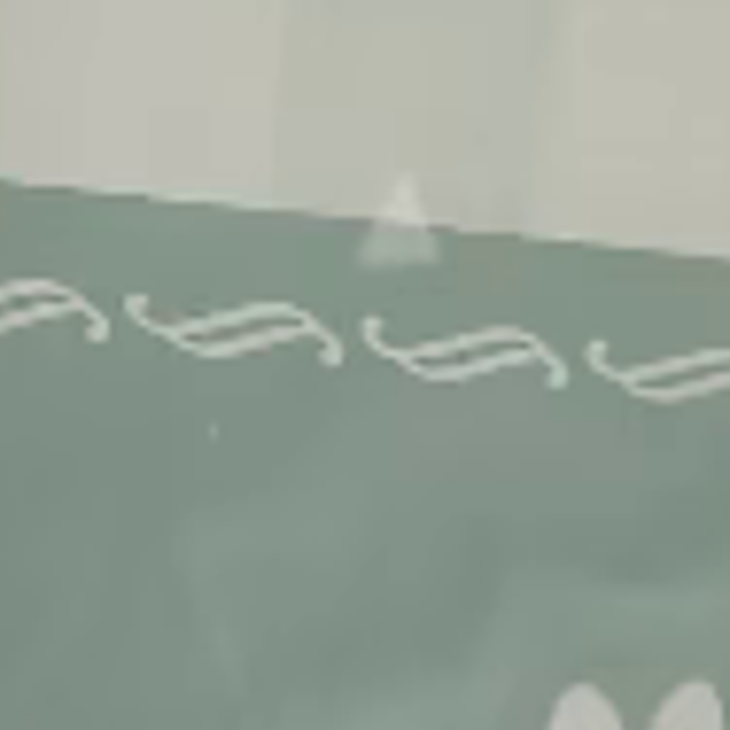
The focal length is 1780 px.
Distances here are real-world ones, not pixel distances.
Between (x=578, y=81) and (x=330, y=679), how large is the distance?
10.5cm

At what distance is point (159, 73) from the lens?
0.256 metres

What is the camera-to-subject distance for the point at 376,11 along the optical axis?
0.257 m

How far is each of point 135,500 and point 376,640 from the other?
0.047m

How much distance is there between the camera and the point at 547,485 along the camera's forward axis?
286mm

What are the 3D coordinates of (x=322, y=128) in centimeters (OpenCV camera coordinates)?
(-0.6, -3.4, 26.1)

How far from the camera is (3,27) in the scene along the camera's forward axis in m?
0.251

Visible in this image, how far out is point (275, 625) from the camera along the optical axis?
288 millimetres

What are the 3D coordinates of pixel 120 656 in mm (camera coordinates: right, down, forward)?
(-40, 47, 286)

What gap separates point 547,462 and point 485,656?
0.118 ft

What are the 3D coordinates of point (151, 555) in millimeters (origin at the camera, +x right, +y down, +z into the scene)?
(-34, 30, 281)

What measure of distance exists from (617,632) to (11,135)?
12.7 cm

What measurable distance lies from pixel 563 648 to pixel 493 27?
104 mm

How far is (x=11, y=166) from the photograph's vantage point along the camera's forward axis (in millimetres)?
258

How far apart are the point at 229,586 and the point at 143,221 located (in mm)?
62

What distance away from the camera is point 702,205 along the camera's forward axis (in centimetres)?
27.3

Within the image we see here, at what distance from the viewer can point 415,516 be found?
11.21 inches

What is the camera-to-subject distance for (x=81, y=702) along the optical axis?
288 mm
